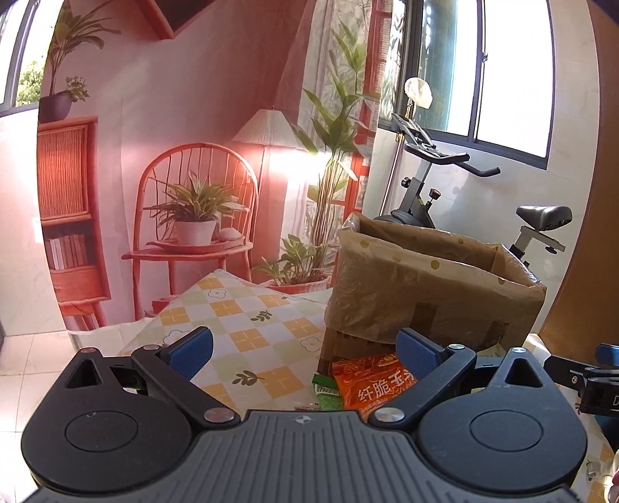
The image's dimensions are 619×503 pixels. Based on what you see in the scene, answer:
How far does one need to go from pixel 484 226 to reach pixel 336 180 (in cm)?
80.3

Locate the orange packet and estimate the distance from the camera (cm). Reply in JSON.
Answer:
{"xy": [368, 383], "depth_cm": 33.1}

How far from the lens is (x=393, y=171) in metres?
1.627

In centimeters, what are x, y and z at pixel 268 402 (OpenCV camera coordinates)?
(-5.1, 19.9, 37.5)

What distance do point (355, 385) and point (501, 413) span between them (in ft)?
0.981

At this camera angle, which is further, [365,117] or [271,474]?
[365,117]

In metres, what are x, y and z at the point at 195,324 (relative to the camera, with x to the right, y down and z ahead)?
(-0.204, 0.118, 0.509)

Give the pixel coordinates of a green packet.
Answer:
[327,393]

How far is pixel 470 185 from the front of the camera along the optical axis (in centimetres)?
128.9

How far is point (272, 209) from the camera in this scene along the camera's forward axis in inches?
40.35

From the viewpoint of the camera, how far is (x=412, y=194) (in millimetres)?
1289

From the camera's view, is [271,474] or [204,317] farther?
[204,317]

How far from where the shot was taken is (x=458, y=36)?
1.231 metres

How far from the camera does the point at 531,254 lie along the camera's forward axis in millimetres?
1020

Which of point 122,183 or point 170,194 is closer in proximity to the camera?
point 122,183

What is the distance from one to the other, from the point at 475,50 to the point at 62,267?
2.256 m

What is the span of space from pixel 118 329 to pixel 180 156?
0.631m

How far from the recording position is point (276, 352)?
1.560ft

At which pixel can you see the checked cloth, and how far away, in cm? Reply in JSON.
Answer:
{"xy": [252, 325], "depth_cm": 53.5}

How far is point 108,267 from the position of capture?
770 mm
